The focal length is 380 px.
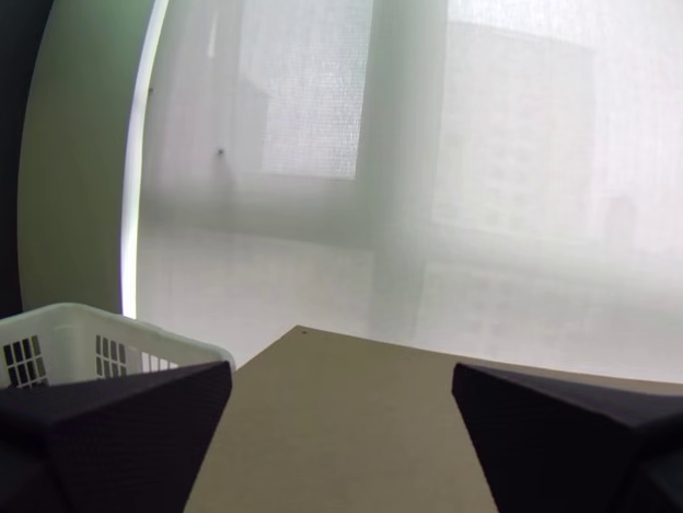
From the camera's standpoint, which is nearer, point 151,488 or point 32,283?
point 151,488

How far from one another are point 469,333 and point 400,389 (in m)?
0.195

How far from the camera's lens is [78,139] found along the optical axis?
730mm

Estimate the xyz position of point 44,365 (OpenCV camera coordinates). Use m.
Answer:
(-0.528, 0.184, 0.495)

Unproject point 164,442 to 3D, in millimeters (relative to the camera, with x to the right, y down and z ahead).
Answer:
(-37, 38, 65)

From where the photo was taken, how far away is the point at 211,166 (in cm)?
64.1

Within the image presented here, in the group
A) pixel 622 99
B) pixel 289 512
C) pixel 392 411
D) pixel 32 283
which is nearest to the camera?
pixel 289 512

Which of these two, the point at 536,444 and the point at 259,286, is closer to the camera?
the point at 536,444

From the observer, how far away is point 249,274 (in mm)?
644

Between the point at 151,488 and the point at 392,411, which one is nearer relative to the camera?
the point at 151,488

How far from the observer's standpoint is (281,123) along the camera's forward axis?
23.64 inches

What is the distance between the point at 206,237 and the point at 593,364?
2.349ft

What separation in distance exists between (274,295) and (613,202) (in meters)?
0.589

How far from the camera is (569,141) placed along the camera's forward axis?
1.616 feet

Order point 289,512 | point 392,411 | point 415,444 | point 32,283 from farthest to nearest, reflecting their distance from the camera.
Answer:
point 32,283
point 392,411
point 415,444
point 289,512

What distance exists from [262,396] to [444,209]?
37.1cm

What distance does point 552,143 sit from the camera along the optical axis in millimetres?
501

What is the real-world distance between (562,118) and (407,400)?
47.6 cm

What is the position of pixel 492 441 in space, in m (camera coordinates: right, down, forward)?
(0.037, 0.045, 0.079)

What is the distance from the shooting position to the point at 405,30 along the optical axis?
1.752ft

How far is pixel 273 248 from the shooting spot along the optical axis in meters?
0.628

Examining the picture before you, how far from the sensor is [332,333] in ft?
1.917

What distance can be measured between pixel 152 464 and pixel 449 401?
39.1cm
